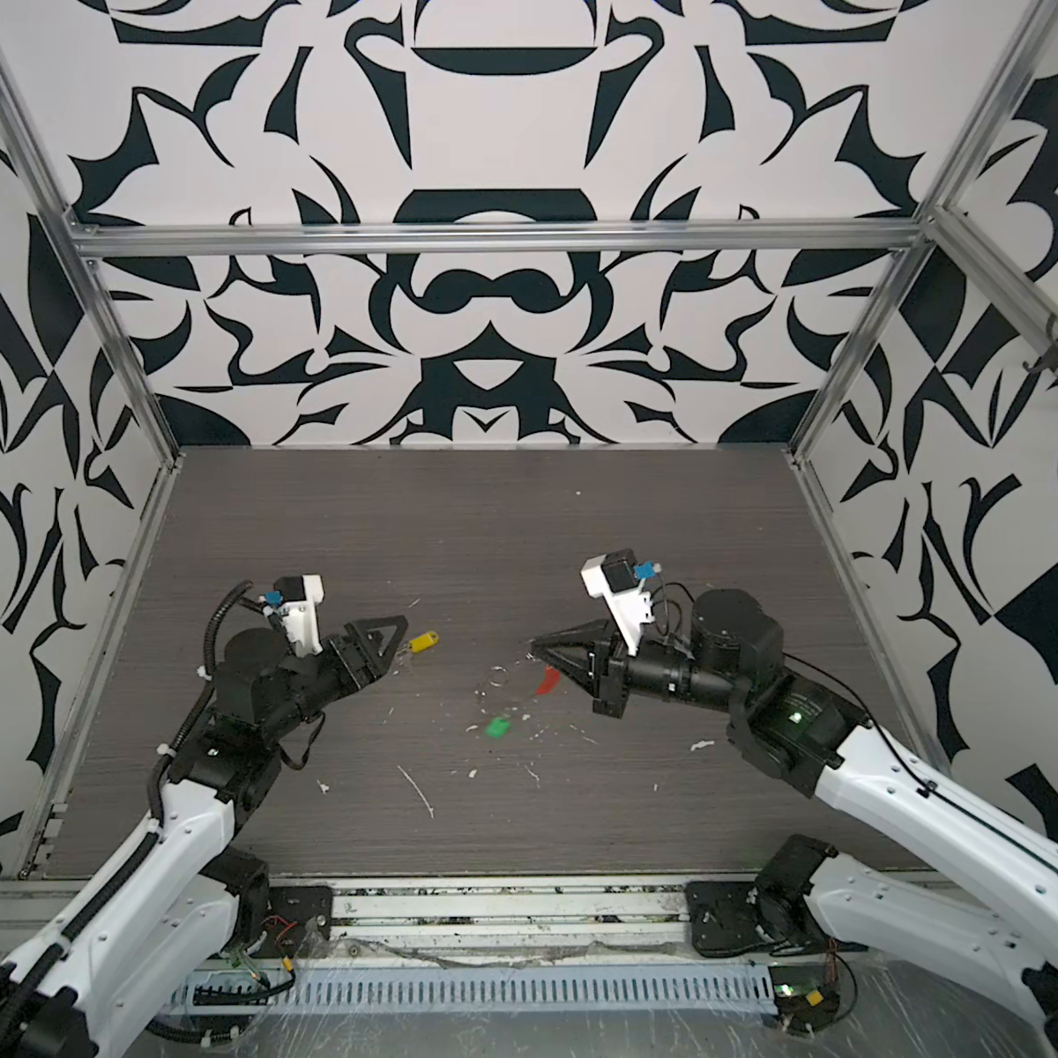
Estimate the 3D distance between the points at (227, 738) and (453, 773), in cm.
32.8
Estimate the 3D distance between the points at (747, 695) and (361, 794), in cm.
51.2
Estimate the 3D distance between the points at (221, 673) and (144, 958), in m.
0.226
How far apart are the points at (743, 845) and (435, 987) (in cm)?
39.4
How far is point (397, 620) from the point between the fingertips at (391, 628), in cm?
4.0
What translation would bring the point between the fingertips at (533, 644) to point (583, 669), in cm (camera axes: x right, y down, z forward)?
4.8, 2.3, -1.2
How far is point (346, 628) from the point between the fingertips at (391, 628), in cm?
8.9
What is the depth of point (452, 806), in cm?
84.1
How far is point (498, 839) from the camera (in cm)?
81.1
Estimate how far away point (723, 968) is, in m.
0.726
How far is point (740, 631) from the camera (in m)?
0.537
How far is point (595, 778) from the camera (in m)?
0.858
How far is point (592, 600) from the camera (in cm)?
62.3
